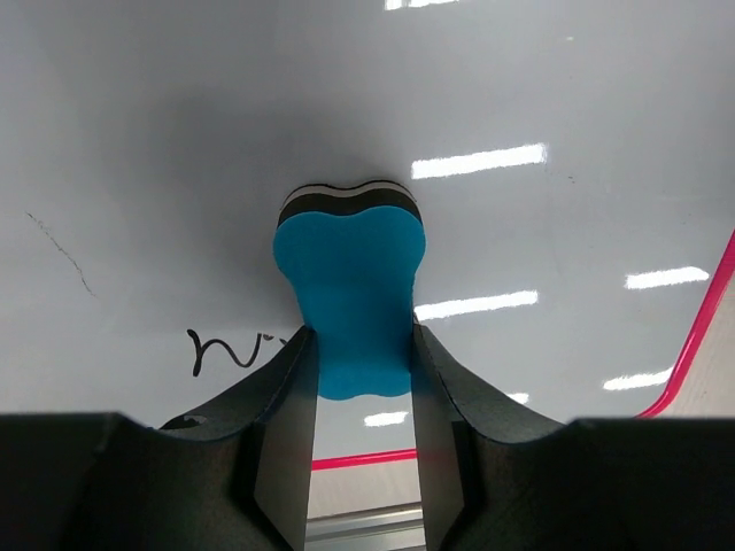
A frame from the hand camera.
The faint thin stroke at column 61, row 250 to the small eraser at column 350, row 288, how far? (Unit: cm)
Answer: 8.8
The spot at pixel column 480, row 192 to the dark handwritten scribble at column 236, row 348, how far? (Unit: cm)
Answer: 9.8
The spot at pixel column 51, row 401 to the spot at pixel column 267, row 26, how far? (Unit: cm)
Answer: 16.0
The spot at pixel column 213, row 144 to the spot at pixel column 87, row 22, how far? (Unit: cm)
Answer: 3.6
